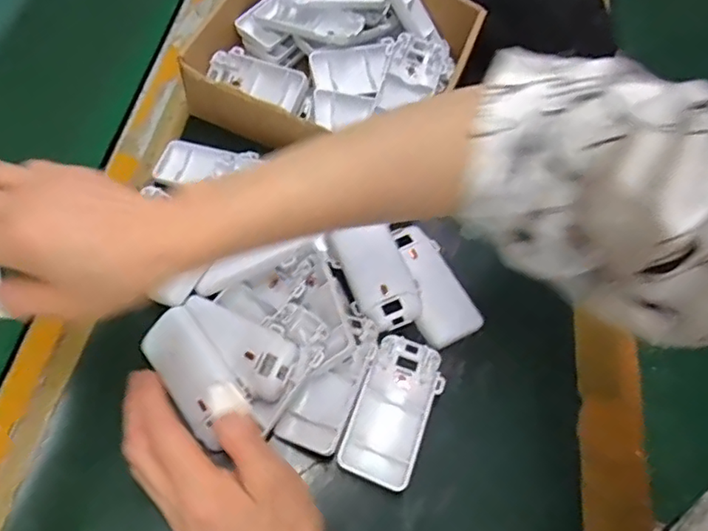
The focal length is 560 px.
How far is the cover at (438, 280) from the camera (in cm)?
41.4
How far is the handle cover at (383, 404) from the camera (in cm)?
37.2
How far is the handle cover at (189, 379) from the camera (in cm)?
37.0
